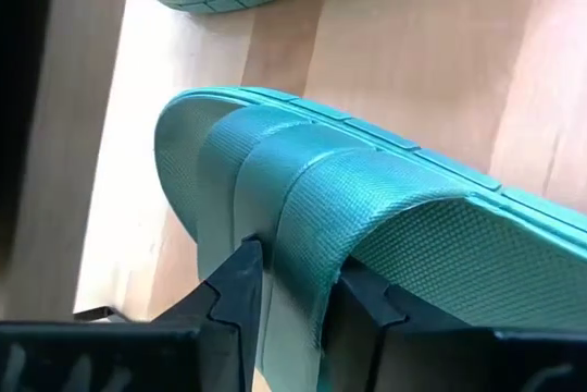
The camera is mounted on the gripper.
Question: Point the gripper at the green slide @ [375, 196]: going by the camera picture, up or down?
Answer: Up.

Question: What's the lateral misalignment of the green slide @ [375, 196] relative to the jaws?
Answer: Right by 0.019 meters.

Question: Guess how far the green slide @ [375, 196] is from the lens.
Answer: 0.080 meters.

